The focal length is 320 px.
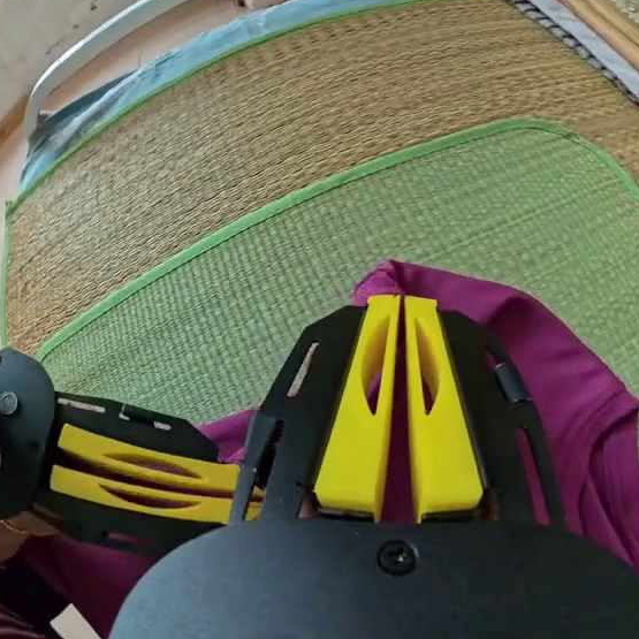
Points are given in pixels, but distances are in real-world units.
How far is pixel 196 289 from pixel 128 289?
0.077 meters

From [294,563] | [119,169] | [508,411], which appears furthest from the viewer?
[119,169]

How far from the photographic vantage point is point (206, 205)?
280 mm

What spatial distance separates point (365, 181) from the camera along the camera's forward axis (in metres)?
0.251

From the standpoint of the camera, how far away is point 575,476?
0.535ft

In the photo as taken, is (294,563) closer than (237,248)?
Yes

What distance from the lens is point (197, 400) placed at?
24.4cm

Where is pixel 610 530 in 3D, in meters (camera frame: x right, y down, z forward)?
(0.201, 0.162, 0.141)

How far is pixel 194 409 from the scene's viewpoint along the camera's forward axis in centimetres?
24.3

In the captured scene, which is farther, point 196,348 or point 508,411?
point 196,348

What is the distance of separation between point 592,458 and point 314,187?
1.002 feet

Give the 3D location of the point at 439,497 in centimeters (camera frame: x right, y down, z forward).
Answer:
(2.3, 3.7, 5.8)

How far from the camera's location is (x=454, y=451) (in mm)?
65

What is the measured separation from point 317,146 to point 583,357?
0.930 ft

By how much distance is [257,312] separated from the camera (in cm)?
24.8

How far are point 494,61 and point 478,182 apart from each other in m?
0.184

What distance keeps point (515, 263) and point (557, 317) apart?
0.054 meters

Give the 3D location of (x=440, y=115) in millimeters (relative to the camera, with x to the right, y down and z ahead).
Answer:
(105, -192, 252)

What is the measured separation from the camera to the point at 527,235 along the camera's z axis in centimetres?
21.5

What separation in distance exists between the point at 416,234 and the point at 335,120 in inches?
5.60

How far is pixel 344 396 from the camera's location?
0.269 feet

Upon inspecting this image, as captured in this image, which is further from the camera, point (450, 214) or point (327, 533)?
point (450, 214)

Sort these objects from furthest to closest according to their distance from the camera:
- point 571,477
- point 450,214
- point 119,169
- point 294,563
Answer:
point 119,169, point 450,214, point 571,477, point 294,563
